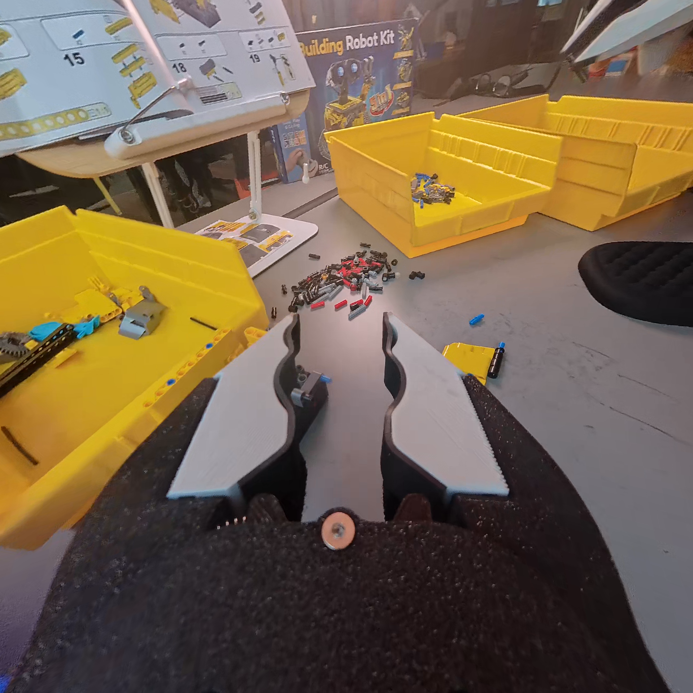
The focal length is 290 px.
[INFO] sensor-to-point at (579, 439) distance: 0.202 m
[INFO] estimated depth of the point at (248, 265): 0.400 m
[INFO] the point at (62, 454) camera depth: 0.226 m
